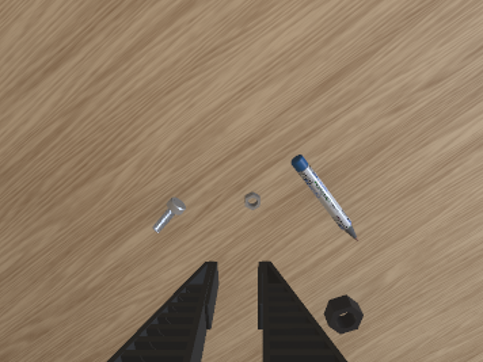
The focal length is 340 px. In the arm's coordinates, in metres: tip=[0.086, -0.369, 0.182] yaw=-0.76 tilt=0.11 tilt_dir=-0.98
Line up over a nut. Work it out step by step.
Nut: pixel (253, 205)
Spot straight below the gripper: (229, 153)
Offset right in the picture ≈ 0.018 m
Offset up in the picture ≈ -0.046 m
Picture right, in the arm's axes = (cos(yaw), sin(yaw)) = (cos(-0.76), sin(-0.76)) = (0.725, -0.689)
Picture up, in the arm's axes = (-sin(yaw), cos(yaw)) = (0.689, 0.725)
Move = offset right × picture right + offset up × picture up = 0.018 × (0.725, -0.689) + (-0.046) × (0.689, 0.725) = (-0.019, -0.046) m
Target = tip + move = (0.086, -0.369) + (-0.019, -0.046) = (0.067, -0.415) m
Distance to move = √((-0.019)² + (-0.046)²) = 0.050 m
Lined up before the move (within 0.02 m)? 0.050 ≥ 0.02, so no
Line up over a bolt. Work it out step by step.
Bolt: pixel (167, 216)
Spot straight below the gripper: (229, 153)
Offset right in the picture ≈ -0.054 m
Offset up in the picture ≈ -0.048 m
Picture right, in the arm's axes = (cos(yaw), sin(yaw)) = (cos(-0.76), sin(-0.76)) = (0.725, -0.689)
Picture up, in the arm's axes = (-sin(yaw), cos(yaw)) = (0.689, 0.725)
Move = offset right × picture right + offset up × picture up = -0.054 × (0.725, -0.689) + (-0.048) × (0.689, 0.725) = (-0.072, 0.002) m
Target = tip + move = (0.086, -0.369) + (-0.072, 0.002) = (0.014, -0.367) m
Distance to move = √((-0.072)² + 0.002²) = 0.072 m
Lined up before the move (within 0.02 m)? 0.072 ≥ 0.02, so no
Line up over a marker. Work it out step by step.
Marker: pixel (323, 194)
Spot straight below the gripper: (229, 153)
Offset right in the picture ≈ 0.077 m
Offset up in the picture ≈ -0.036 m
Picture right, in the arm's axes = (cos(yaw), sin(yaw)) = (cos(-0.76), sin(-0.76)) = (0.725, -0.689)
Picture up, in the arm's axes = (-sin(yaw), cos(yaw)) = (0.689, 0.725)
Move = offset right × picture right + offset up × picture up = 0.077 × (0.725, -0.689) + (-0.036) × (0.689, 0.725) = (0.031, -0.079) m
Target = tip + move = (0.086, -0.369) + (0.031, -0.079) = (0.117, -0.448) m
Distance to move = √(0.031² + (-0.079)²) = 0.085 m
Lined up before the move (within 0.02 m)? 0.085 ≥ 0.02, so no
